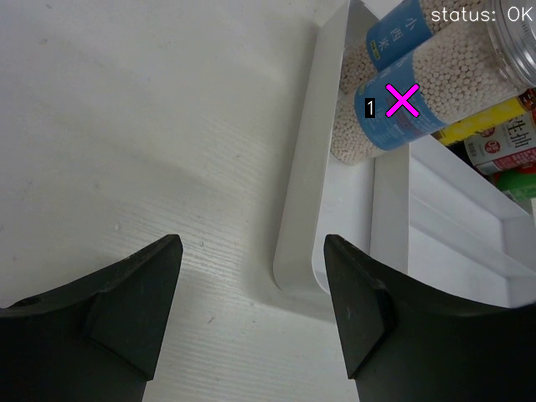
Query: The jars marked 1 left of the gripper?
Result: no
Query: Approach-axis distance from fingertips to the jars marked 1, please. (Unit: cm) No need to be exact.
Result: 11
